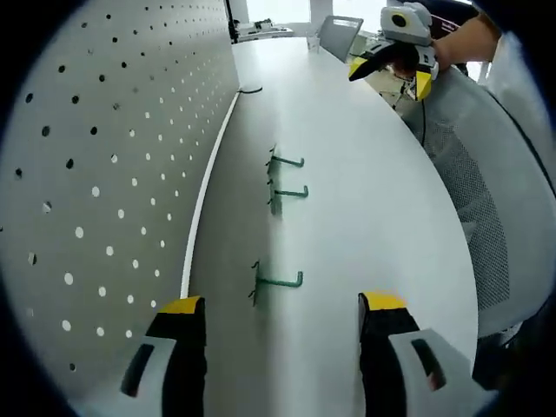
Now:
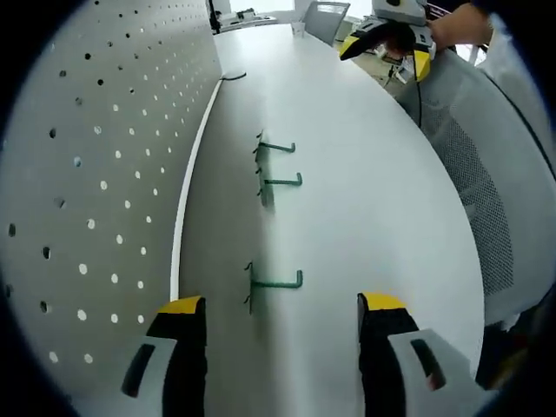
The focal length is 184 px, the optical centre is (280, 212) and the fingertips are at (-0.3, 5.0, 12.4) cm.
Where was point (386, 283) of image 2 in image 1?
[383, 287]
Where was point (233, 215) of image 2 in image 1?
[244, 220]
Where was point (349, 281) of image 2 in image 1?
[349, 283]
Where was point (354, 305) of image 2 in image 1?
[355, 305]
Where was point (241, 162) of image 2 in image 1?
[254, 175]
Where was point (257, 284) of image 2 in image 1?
[262, 281]
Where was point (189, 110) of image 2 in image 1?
[209, 122]
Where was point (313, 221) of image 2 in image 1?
[316, 229]
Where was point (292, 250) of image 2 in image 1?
[297, 253]
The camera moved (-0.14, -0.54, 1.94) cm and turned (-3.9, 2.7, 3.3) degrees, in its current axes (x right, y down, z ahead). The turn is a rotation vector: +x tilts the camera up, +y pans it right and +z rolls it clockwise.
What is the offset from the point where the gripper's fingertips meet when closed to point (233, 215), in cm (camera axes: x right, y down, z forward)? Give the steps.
In image 1: (244, 220)
Lens distortion: small
Corrected for the turn = (244, 220) rotated by (3.9, -2.7, -3.3) degrees = (235, 210)
Shift in y = 210 - 215 = -5 px, too small to triangulate
Depth by eye: about 17.3 cm
Right of the camera = (x - centre x) * depth / focal length = (233 - 280) * 17.3 / 184 = -4.4 cm
Down from the camera = (y - centre y) * depth / focal length = (215 - 212) * 17.3 / 184 = 0.3 cm
From the fingertips = (right, down, depth) - fingertips = (-4.4, 0.3, 17.3) - (-0.3, 5.0, 12.4) = (-4.1, -4.7, 4.9) cm
Would closing now pinch that exact spot? no
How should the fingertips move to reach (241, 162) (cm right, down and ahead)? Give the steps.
In image 1: (254, 175)
Lens distortion: small
Corrected for the turn = (254, 175) rotated by (3.9, -2.7, -3.3) degrees = (242, 163)
Shift in x = 242 - 241 = 1 px, too small to triangulate
Depth by eye: about 20.2 cm
Right of the camera: about -4.5 cm
Down from the camera: about -5.6 cm
From the fingertips = (right, down, depth) - fingertips = (-4.5, -5.6, 20.2) - (-0.3, 5.0, 12.4) = (-4.2, -10.6, 7.8) cm
Would closing now pinch that exact spot? no
